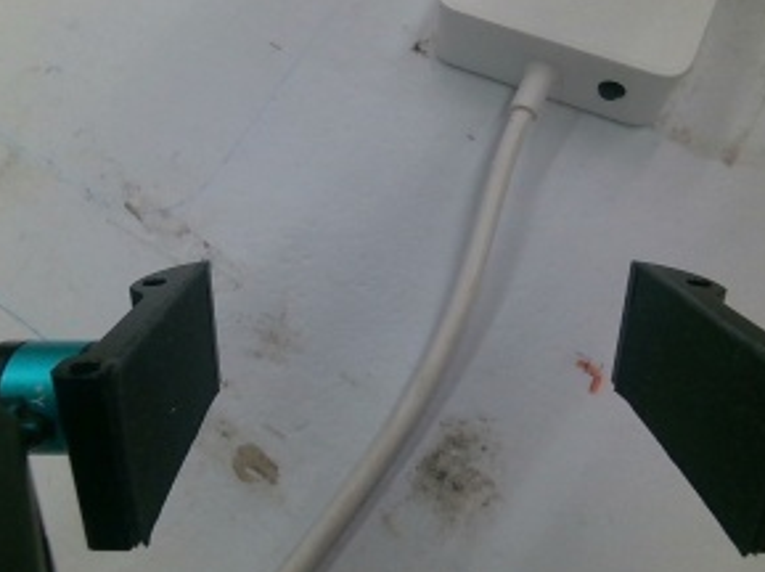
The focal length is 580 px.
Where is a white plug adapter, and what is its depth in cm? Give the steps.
Pixel: (612, 25)
Opposite edges: (435, 48), (697, 48)
Size in the image = 697 - 435 = 262 px
True size: about 8.4 cm
Depth = focal length * true size / size in the image = 580 * 8.4 / 262 = 18.6 cm
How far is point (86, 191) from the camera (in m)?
0.21
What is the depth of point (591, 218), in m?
0.19
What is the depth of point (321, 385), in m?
0.18
